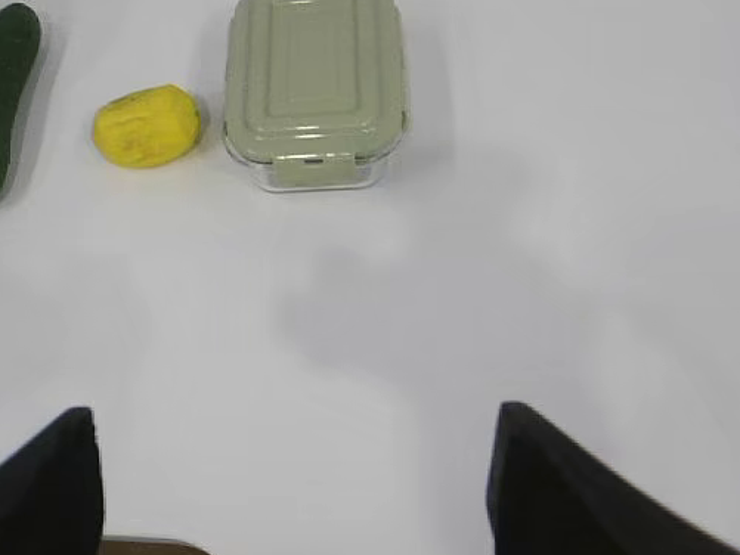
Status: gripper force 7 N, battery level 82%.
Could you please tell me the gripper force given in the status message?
7 N
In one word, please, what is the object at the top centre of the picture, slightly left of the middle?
Container
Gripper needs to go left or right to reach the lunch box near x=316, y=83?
Right
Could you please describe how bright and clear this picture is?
The picture is brightly and evenly lit, though a little soft in detail.
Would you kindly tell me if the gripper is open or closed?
It is open.
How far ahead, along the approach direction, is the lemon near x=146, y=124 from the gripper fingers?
357 mm
